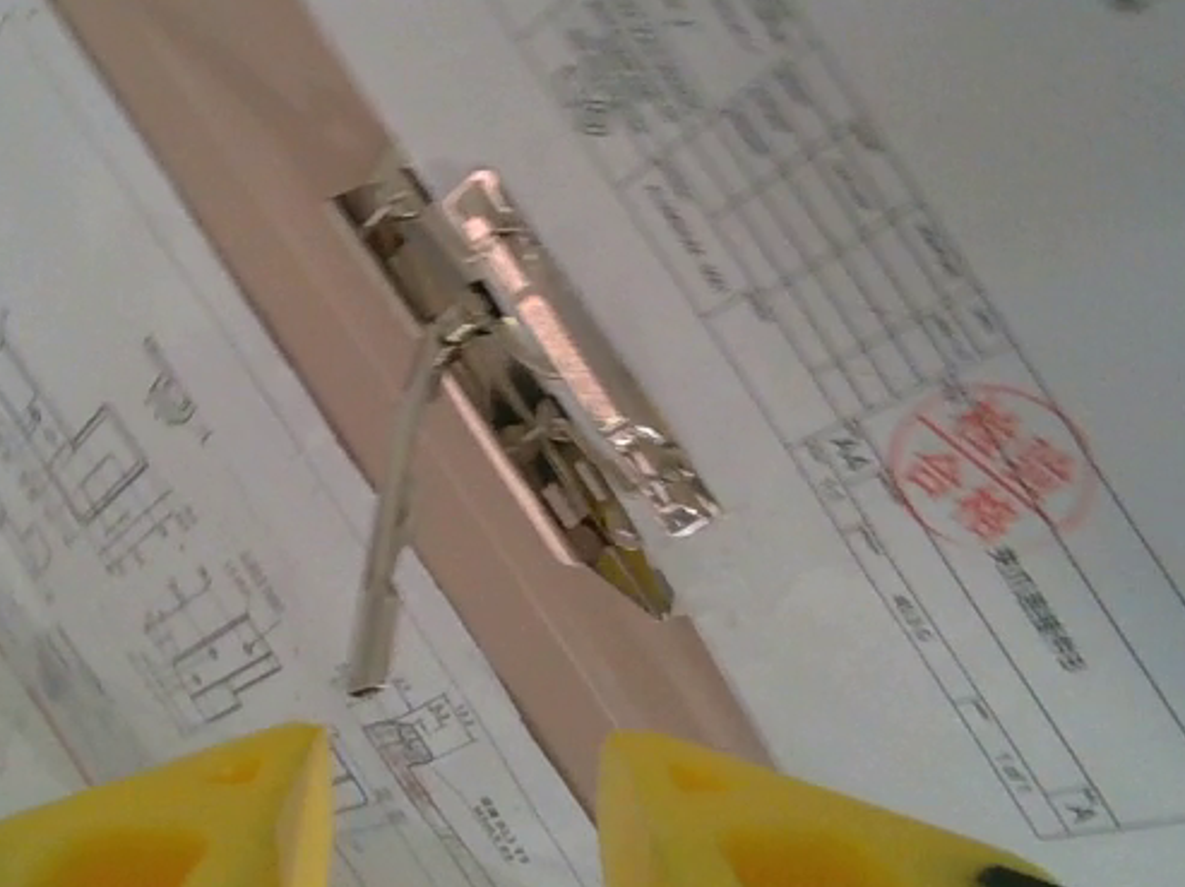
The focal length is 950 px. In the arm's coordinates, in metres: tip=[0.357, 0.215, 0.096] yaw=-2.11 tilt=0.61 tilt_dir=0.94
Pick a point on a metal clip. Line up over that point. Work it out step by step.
Metal clip: pixel (570, 402)
Spot straight below the gripper: (754, 479)
Gap right in the image ~ -0.033 m
Gap up in the image ~ 0.007 m
Image right, in the arm's axes = (cos(yaw), sin(yaw)) = (cos(-2.11), sin(-2.11)) = (-0.513, -0.858)
Image up, in the arm's axes = (-sin(yaw), cos(yaw)) = (0.858, -0.513)
Move = gap right * image right + gap up * image up = -0.033 * (-0.513, -0.858) + 0.007 * (0.858, -0.513) = (0.023, 0.025) m
Goal = tip + move = (0.357, 0.215) + (0.023, 0.025) = (0.380, 0.240) m
Distance to move = sqrt(0.023**2 + 0.025**2) = 0.034 m
Lined up before moving (within 0.02 m)? 0.034 >= 0.02, so no
